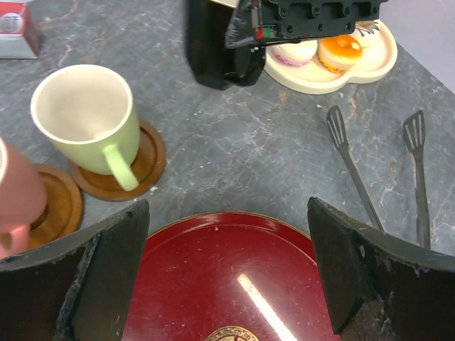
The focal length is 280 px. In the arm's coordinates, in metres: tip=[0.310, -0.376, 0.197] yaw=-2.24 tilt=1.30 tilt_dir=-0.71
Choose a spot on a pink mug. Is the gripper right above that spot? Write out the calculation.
Pink mug: pixel (23, 190)
Where the gripper would land: (206, 256)
Offset right in the picture ≈ -0.165 m
Offset up in the picture ≈ 0.041 m
Picture right, in the arm's axes = (cos(yaw), sin(yaw)) = (cos(-2.24), sin(-2.24)) = (-0.620, -0.784)
Picture up, in the arm's axes = (-sin(yaw), cos(yaw)) = (0.784, -0.620)
Move = offset right × picture right + offset up × picture up = -0.165 × (-0.620, -0.784) + 0.041 × (0.784, -0.620) = (0.134, 0.104) m
New position = tip + move = (0.310, -0.376) + (0.134, 0.104) = (0.444, -0.272) m
Distance to move = √(0.134² + 0.104²) = 0.170 m
Lined up (within 0.02 m)? 0.170 ≥ 0.02, so no
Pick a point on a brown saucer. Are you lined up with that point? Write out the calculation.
Brown saucer: pixel (147, 167)
Where the gripper would land: (206, 256)
Offset right in the picture ≈ -0.074 m
Offset up in the picture ≈ 0.098 m
Picture right, in the arm's axes = (cos(yaw), sin(yaw)) = (cos(-2.24), sin(-2.24)) = (-0.620, -0.784)
Picture up, in the arm's axes = (-sin(yaw), cos(yaw)) = (0.784, -0.620)
Move = offset right × picture right + offset up × picture up = -0.074 × (-0.620, -0.784) + 0.098 × (0.784, -0.620) = (0.123, -0.003) m
New position = tip + move = (0.310, -0.376) + (0.123, -0.003) = (0.433, -0.379) m
Distance to move = √(0.123² + (-0.003)²) = 0.123 m
Lined up (within 0.02 m)? 0.123 ≥ 0.02, so no
